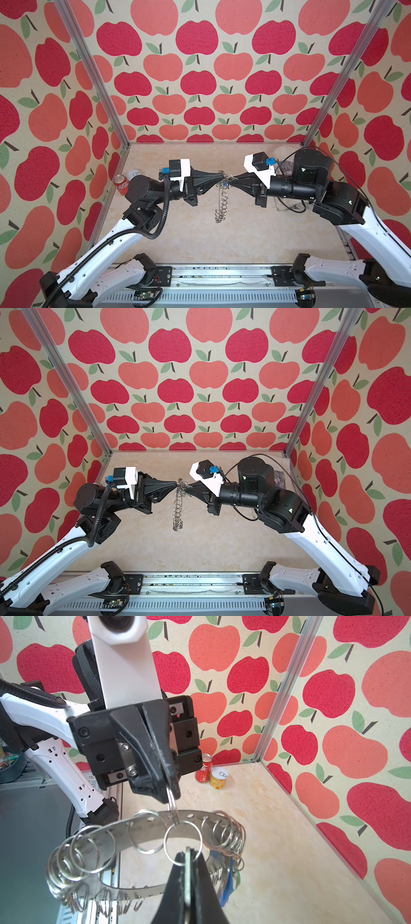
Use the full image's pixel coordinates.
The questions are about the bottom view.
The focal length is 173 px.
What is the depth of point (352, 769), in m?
0.566
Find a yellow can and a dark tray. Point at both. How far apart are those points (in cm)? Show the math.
Yellow can: at (218, 777), depth ≈ 73.4 cm
Dark tray: at (10, 774), depth ≈ 66.8 cm
Offset across the image ≈ 81.8 cm
Depth offset = 73.4 - 66.8 = 6.6 cm
Total distance = √(offset across the image² + depth offset²) = √(81.8² + 6.6²) = 82.1 cm
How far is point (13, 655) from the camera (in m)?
0.486
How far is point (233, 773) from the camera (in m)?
0.850
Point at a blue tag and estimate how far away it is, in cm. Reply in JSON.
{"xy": [228, 889], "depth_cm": 12.1}
